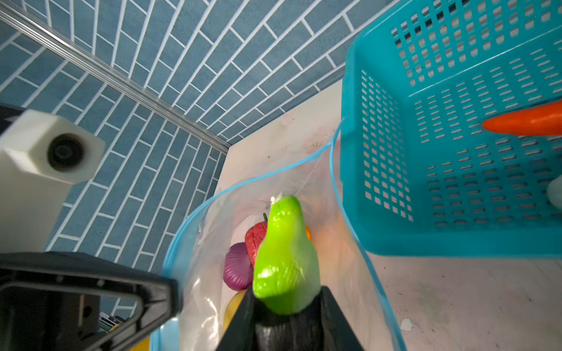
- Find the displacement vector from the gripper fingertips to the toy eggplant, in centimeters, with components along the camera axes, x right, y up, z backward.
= (0.1, 2.3, 1.7)
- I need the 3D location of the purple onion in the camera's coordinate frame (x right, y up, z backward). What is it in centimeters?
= (-7.8, -12.9, -32.7)
